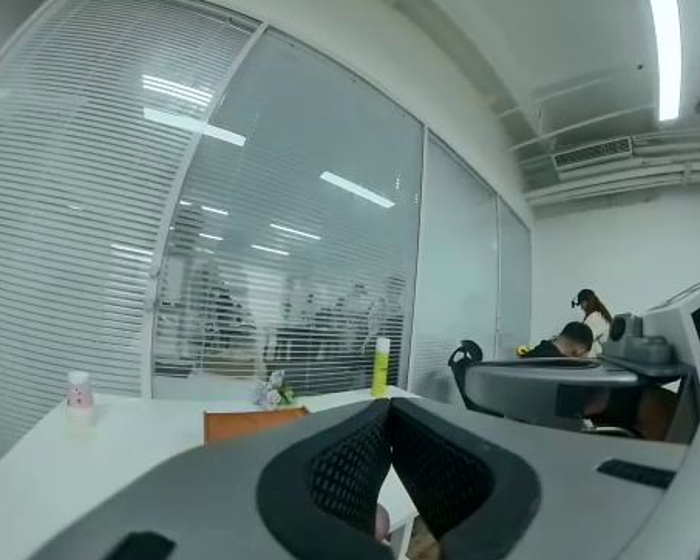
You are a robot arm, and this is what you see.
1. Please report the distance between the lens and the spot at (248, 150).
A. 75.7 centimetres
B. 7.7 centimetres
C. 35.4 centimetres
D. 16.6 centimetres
A
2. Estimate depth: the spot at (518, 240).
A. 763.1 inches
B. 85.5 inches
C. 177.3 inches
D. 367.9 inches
B
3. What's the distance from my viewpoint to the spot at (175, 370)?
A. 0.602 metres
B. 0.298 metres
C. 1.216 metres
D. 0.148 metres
A
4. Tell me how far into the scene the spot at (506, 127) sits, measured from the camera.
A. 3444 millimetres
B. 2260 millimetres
B
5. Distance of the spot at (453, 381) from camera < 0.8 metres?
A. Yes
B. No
B
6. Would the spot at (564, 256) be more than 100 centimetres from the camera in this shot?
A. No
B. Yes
B
